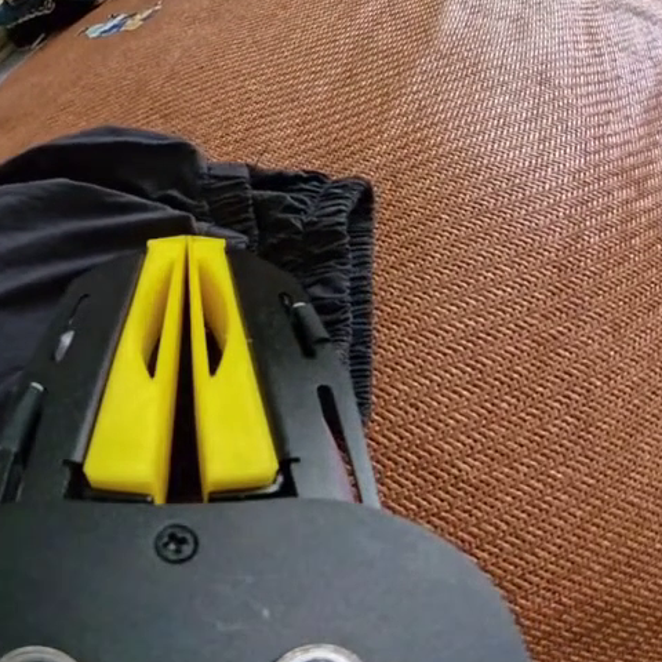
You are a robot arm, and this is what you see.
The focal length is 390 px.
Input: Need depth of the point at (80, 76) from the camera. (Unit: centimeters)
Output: That's 44.6 cm.
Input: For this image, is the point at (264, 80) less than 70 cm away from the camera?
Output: yes
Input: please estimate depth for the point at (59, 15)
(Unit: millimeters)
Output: It's about 602 mm away.
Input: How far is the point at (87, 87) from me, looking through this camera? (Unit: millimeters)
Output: That's 423 mm.
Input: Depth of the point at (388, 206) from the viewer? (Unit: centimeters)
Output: Maybe 27.1 cm.
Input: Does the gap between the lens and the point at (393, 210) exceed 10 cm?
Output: yes
